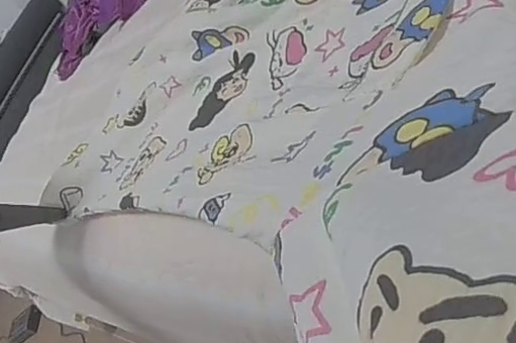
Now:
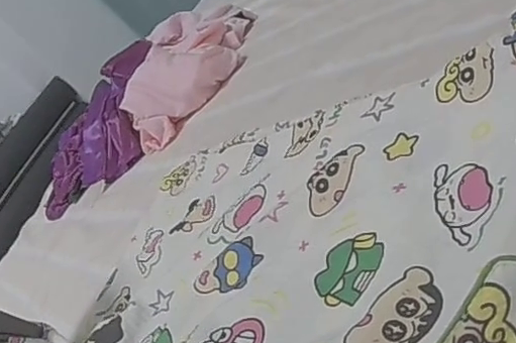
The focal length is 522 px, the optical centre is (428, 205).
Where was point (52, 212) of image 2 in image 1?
[64, 71]
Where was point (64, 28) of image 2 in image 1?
out of view
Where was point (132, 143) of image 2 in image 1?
out of view
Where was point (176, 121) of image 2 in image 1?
out of view
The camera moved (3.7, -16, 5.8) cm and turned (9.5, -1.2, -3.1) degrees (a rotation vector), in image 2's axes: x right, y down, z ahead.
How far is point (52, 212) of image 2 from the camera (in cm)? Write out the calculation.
Same point in image 1: (64, 71)
Lens distortion: too large to triangulate
Estimated depth ≈ 83.3 cm
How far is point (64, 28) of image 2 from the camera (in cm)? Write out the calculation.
Same point in image 1: out of view, so can't triangulate
Estimated depth ≈ 221.1 cm
